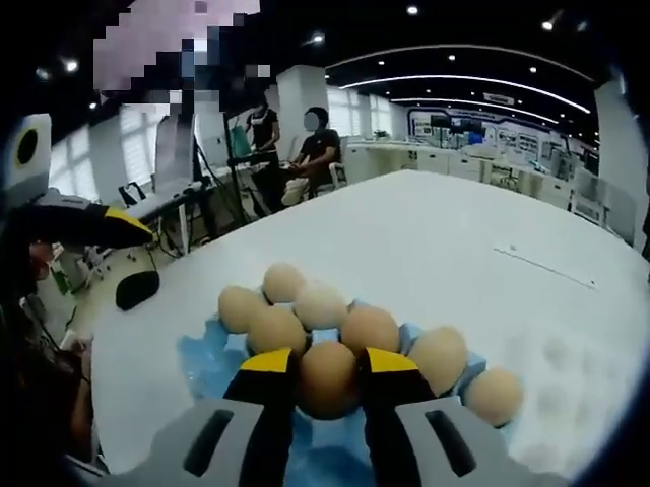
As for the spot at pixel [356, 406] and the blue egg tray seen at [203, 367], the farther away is the blue egg tray seen at [203, 367].
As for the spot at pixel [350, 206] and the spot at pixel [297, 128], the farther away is the spot at pixel [297, 128].
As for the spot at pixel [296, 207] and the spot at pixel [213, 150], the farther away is the spot at pixel [213, 150].
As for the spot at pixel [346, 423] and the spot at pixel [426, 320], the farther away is the spot at pixel [426, 320].
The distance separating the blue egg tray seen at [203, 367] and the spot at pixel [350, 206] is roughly 0.443 meters.
